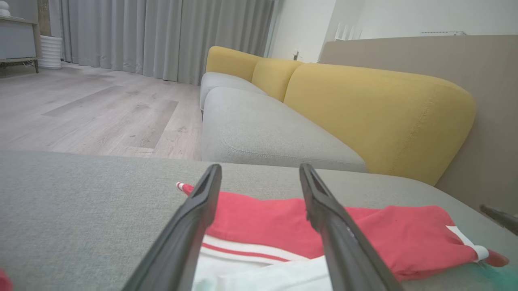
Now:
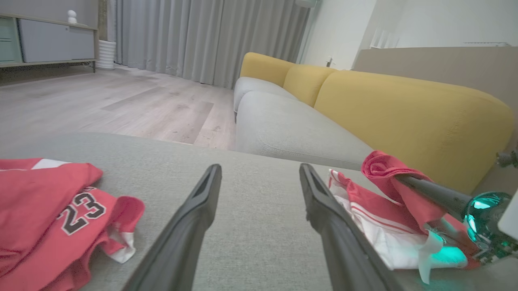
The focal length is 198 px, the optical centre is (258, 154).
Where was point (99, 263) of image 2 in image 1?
out of view
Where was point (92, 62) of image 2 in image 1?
[34, 61]
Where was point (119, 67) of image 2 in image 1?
[67, 66]
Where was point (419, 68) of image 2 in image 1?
[383, 59]
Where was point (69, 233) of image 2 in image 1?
out of view
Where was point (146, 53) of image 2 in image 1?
[99, 49]
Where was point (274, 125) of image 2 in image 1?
[241, 124]
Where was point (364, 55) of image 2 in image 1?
[330, 48]
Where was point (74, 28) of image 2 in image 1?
[7, 21]
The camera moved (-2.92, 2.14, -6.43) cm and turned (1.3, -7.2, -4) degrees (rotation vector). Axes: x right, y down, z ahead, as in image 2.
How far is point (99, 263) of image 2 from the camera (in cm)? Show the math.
In image 1: out of view, so can't triangulate
Depth by eye ~ 16.0 cm
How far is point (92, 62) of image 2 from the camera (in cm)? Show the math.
In image 1: (34, 61)
Lens distortion: too large to triangulate
Depth by eye ~ 221.7 cm
